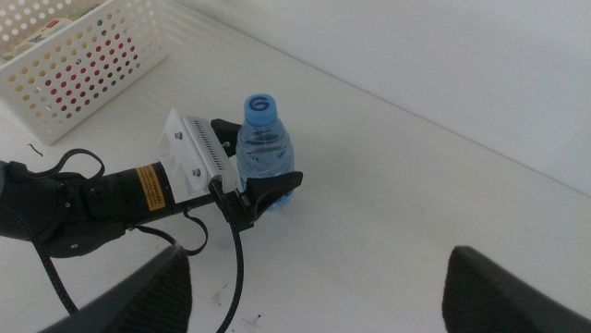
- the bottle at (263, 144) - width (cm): 6
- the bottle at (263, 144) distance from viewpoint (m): 0.42
